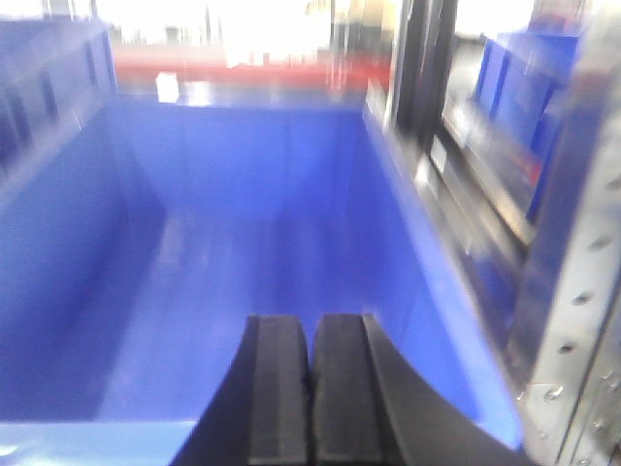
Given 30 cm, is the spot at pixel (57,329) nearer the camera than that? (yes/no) no
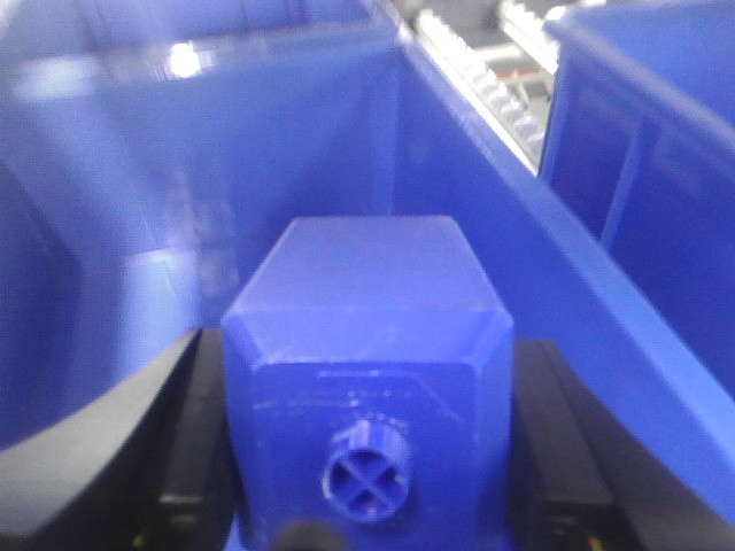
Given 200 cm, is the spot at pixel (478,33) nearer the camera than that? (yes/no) yes
